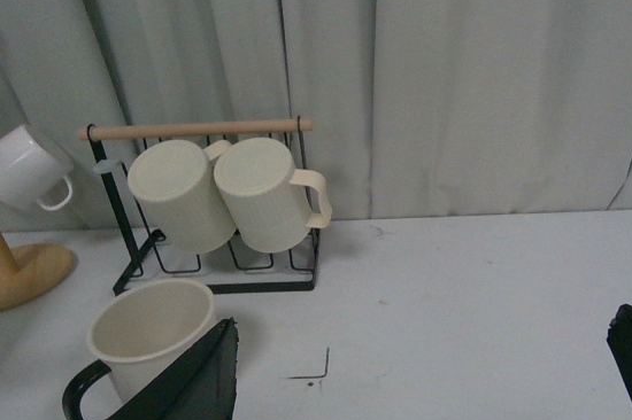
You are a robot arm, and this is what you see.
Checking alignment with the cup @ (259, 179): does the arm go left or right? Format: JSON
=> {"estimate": "left"}
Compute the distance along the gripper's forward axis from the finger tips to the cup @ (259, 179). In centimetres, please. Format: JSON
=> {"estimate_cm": 30.0}
